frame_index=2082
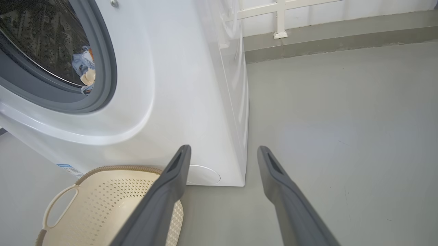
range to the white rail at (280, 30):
86.7 cm
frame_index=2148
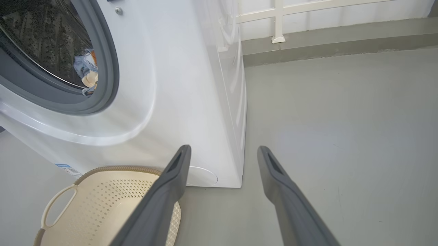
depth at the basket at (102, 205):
46.7 cm
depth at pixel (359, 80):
64.3 cm
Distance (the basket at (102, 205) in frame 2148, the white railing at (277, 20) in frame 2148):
104.5 cm
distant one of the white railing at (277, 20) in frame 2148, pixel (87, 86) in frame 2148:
The white railing at (277, 20) in frame 2148
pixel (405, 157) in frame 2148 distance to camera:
40.1 cm
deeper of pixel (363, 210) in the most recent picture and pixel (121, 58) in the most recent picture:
Pixel (363, 210) in the most recent picture
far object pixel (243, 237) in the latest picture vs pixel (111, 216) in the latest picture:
Pixel (111, 216) in the latest picture
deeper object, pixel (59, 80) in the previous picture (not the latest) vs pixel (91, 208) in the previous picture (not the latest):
Pixel (91, 208) in the previous picture (not the latest)
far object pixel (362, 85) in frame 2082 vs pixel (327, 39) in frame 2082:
Pixel (327, 39) in frame 2082
